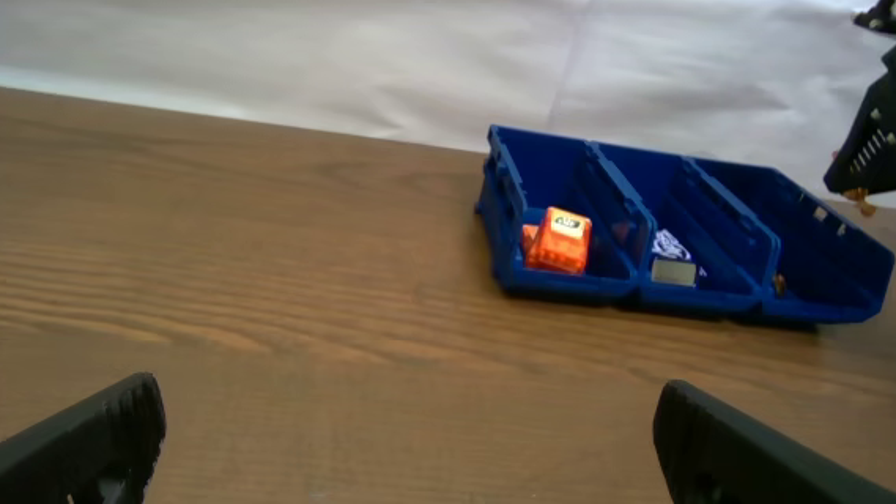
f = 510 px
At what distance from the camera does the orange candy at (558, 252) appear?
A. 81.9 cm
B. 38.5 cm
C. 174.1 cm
B
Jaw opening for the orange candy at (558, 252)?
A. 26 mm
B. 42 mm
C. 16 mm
B
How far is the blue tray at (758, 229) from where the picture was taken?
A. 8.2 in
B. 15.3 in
B
